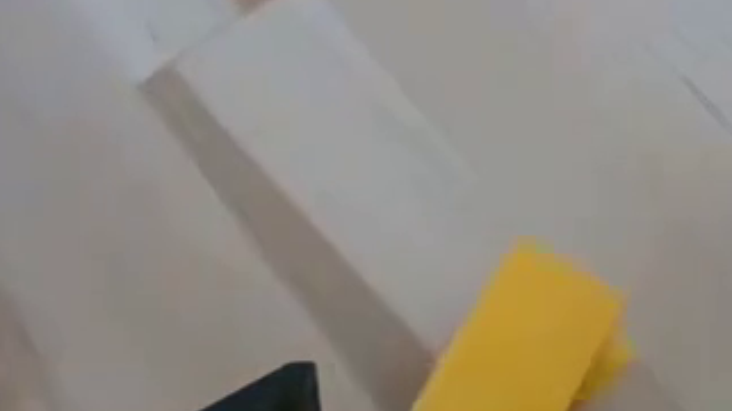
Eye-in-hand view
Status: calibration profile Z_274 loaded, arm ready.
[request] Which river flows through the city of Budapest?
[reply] The Danube flows through Budapest.
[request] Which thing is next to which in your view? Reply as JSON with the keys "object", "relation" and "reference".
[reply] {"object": "yellow block-like object", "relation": "next to", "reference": "pale rectangular shape"}
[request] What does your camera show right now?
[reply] A blurry view of a pale surface with a whitish rectangular shape, a bright yellow block-like object and a dark piece at the bottom edge.
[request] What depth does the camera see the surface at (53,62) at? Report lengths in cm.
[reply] 17.8 centimetres.
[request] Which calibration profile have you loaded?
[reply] Profile Z_274.
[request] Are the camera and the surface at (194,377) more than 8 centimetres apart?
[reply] Yes.
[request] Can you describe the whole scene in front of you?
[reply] The view is blurry and mostly filled with pale, beige-white tones. A long whitish rectangular shape with a darker tan band along its side runs diagonally across it. A bright yellow block-like object is at the lower right, and a black shape pokes in from the bottom edge.
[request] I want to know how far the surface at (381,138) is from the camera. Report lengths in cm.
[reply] 15.8 centimetres.
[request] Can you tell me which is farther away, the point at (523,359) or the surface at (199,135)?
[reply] The surface at (199,135).
